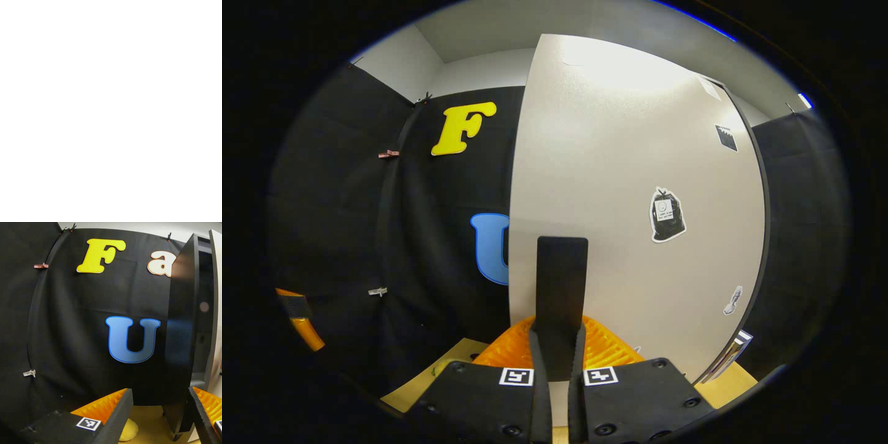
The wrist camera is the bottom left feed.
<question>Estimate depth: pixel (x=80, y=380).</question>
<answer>0.846 meters.</answer>
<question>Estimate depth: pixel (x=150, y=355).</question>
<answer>0.800 meters.</answer>
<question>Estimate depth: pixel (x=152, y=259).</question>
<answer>0.783 meters.</answer>
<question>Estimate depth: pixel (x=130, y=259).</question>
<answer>0.787 meters.</answer>
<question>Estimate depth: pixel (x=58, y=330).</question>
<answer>0.815 meters.</answer>
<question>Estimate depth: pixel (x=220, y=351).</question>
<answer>0.231 meters.</answer>
